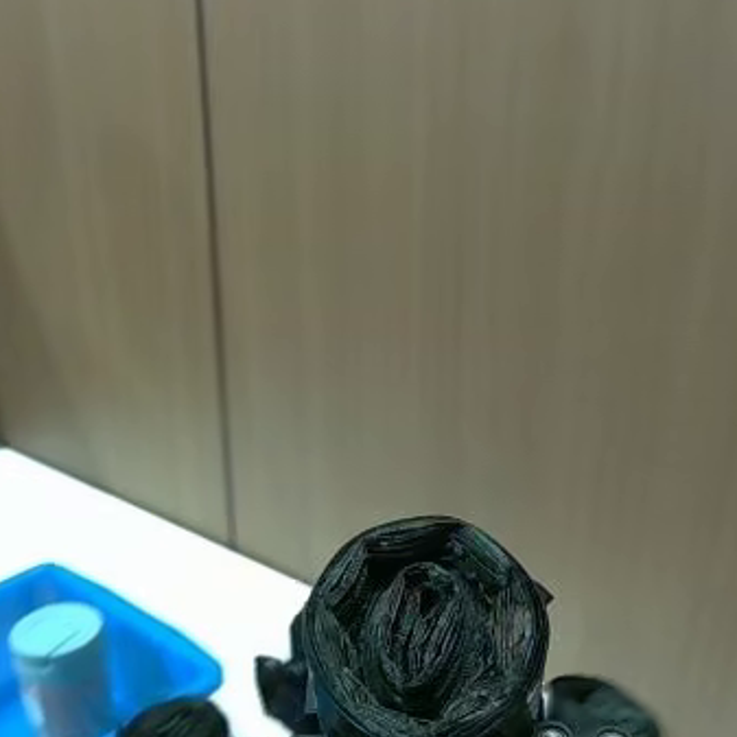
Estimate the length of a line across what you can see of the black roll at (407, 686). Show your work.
True size: about 3.4 cm
Opposite edges: (313, 686), (539, 686)
Size in the image = 539 - 313 = 226 px
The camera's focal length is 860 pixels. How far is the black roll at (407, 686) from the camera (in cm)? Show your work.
Depth = focal length * true size / size in the image = 860 * 3.4 / 226 = 12.9 cm
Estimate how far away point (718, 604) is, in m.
0.482
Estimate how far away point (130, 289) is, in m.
0.705
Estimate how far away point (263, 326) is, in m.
0.629
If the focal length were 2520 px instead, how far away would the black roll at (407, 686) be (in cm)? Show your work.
Depth = focal length * true size / size in the image = 2520 * 3.4 / 226 = 37.9 cm
